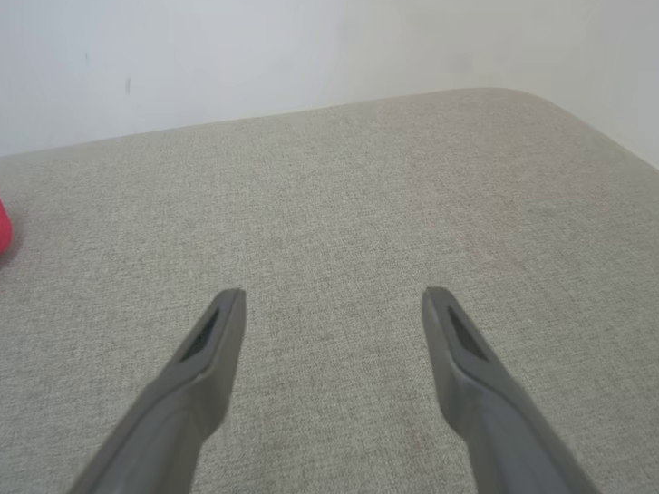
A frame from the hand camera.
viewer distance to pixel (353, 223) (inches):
10.1
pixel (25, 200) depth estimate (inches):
11.7
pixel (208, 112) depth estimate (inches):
21.5
